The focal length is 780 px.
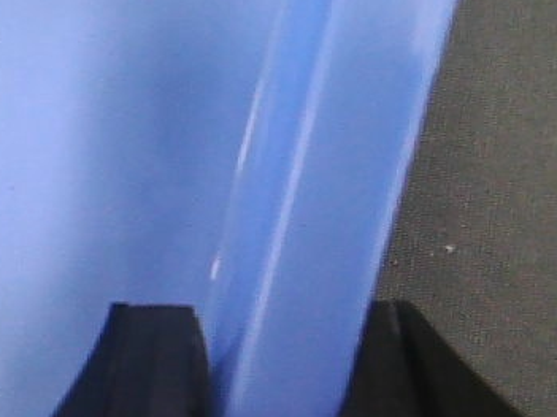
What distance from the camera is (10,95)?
137mm

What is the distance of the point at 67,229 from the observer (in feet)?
0.468

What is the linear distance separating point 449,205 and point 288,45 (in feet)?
0.472

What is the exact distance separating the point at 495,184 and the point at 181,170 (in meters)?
0.176

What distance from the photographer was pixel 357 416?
3.47 inches

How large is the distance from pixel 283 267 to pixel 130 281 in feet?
0.181

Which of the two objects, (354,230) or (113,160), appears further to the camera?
(113,160)

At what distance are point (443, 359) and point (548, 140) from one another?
0.744 feet

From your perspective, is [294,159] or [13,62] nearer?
[294,159]

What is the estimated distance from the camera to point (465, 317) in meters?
0.298

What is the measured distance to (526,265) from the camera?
1.005 ft

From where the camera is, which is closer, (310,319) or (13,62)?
(310,319)

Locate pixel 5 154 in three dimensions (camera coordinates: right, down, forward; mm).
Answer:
(-49, -10, 139)

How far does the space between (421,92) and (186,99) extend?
6.1cm

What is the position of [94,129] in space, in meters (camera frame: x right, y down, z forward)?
(-0.033, -0.014, 0.140)

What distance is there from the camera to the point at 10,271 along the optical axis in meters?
0.143

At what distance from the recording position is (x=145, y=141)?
14.4cm

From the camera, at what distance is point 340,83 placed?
0.308 feet

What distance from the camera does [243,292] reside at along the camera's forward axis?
107 mm

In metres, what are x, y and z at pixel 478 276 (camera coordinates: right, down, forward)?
(0.074, 0.025, 0.298)

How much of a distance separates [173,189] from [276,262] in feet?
0.182
